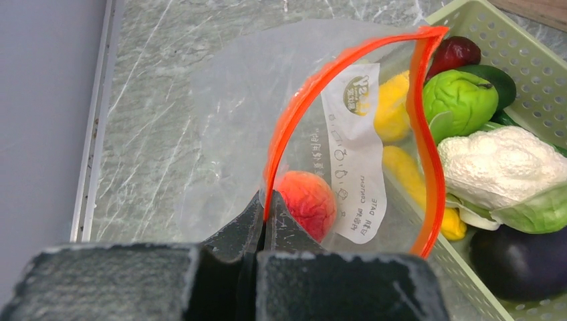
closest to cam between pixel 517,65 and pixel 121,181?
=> Pixel 517,65 sits closer.
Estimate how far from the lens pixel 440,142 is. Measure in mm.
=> Its depth is about 273 mm.
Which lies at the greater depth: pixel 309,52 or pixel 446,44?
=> pixel 309,52
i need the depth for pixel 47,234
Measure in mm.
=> That's 387 mm.
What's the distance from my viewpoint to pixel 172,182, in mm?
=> Depth: 384 mm.
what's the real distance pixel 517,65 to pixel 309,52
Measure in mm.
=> About 246 mm, straight-line.
